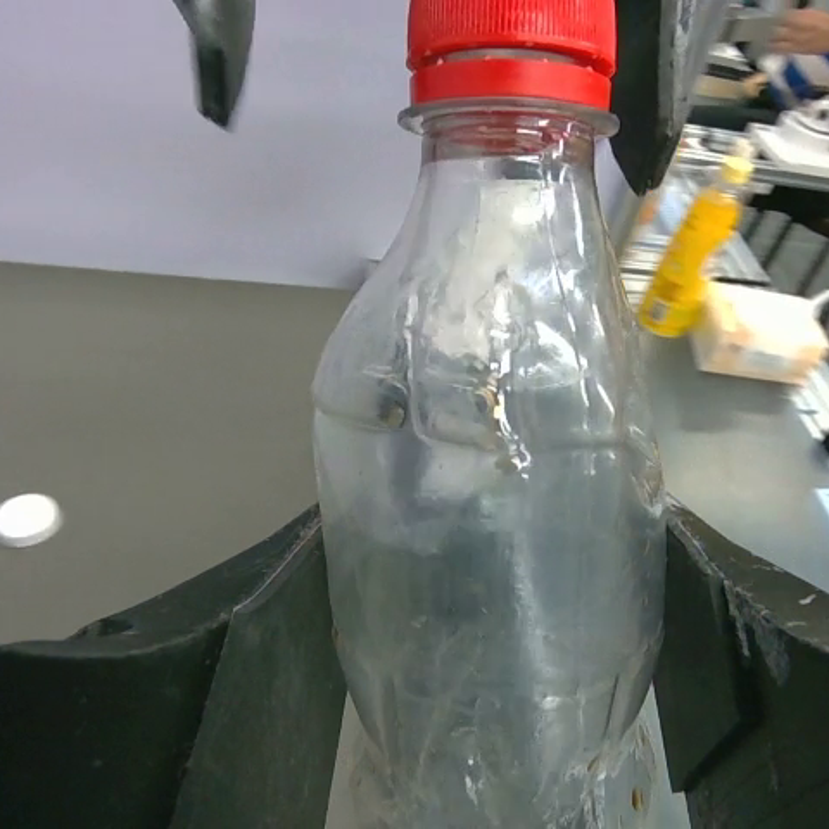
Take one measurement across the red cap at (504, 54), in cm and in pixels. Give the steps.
Actual span: about 2.9 cm
Endpoints: (408, 54), (615, 54)
Span in pixels = 615 - 408 = 207 px
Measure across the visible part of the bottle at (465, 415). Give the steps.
Actual span: about 5.2 cm
Endpoints: (315, 420), (649, 410)
Span in pixels = sqrt((649 - 315)^2 + (420 - 410)^2) = 334 px
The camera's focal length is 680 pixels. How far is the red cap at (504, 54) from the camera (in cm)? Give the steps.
Distance from the camera = focal length * actual span / span in pixels = 680 * 2.9 / 207 = 9.5 cm
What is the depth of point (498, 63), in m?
0.088
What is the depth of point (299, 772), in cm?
10.1
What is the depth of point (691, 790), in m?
0.103
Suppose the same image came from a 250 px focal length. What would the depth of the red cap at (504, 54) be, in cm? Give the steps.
Distance from the camera = focal length * actual span / span in pixels = 250 * 2.9 / 207 = 3.5 cm
